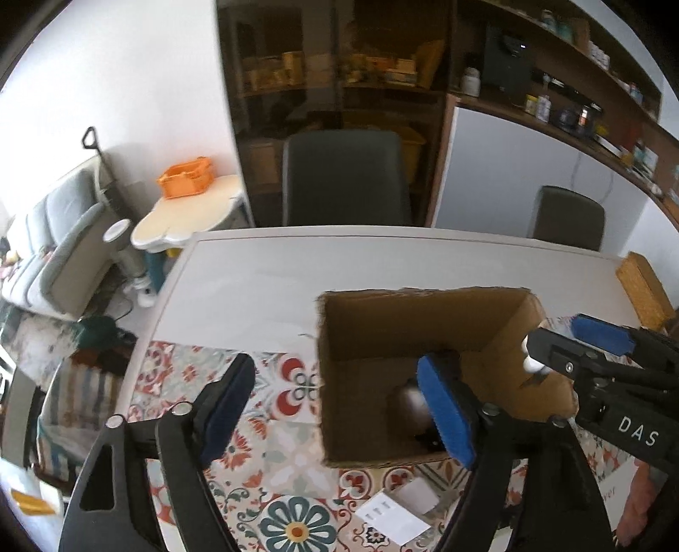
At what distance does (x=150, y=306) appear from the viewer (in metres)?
1.315

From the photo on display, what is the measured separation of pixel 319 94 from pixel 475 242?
0.793m

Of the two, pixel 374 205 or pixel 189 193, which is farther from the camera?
pixel 189 193

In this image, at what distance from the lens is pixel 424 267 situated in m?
0.473

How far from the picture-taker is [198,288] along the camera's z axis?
0.451 m

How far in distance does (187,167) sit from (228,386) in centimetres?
156.1

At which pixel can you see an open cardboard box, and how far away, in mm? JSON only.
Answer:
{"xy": [365, 323], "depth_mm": 267}

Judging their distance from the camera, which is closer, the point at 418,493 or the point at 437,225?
the point at 418,493

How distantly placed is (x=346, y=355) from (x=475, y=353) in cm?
19.1

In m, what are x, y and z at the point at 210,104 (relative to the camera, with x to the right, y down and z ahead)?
(-0.682, -0.995, 1.024)

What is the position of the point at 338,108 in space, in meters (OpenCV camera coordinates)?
(0.005, -0.699, 0.839)

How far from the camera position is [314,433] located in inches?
11.47

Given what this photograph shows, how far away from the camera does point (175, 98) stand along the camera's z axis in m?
0.955

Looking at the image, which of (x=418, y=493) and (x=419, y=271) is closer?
(x=418, y=493)

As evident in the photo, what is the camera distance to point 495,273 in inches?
18.13

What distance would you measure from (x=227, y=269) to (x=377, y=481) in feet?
1.451

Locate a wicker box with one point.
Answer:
[645, 289]

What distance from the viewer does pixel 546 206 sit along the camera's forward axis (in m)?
0.493

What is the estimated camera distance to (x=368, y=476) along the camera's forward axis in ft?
0.829
